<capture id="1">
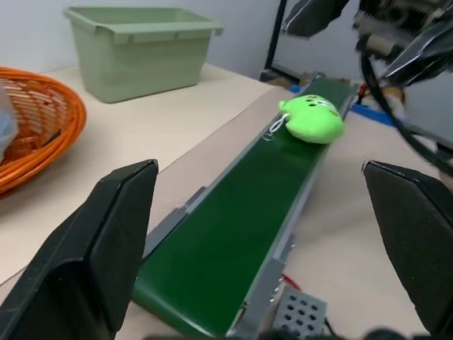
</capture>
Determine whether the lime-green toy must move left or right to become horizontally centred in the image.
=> Left
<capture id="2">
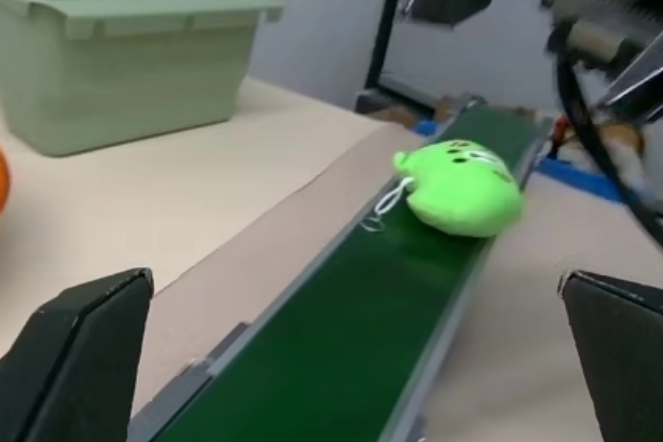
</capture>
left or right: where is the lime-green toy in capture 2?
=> Right
